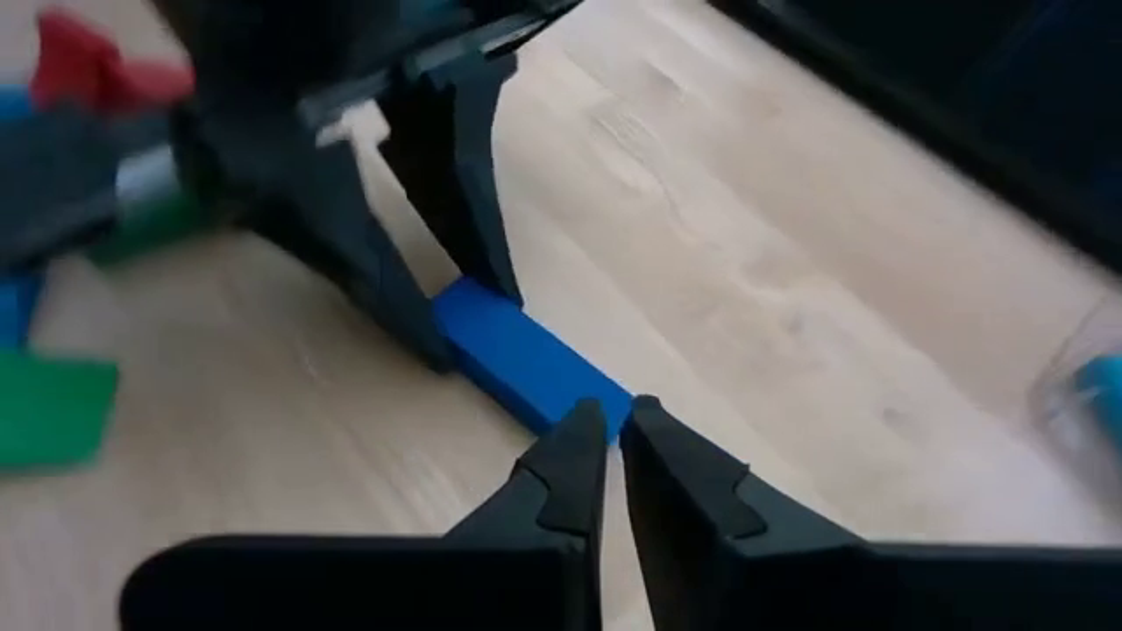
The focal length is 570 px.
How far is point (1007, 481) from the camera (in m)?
0.203
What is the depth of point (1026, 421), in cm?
22.3
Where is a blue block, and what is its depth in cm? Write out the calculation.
Position in the image: (516, 360)
Edge pixels: (500, 401), (551, 335)
Size in pixels = √((551 − 500)² + (401 − 335)²) = 83 px
Actual size ≈ 2.6 cm
Depth = focal length × actual size / size in pixels = 570 × 2.6 / 83 = 17.9 cm
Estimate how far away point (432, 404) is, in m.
0.176
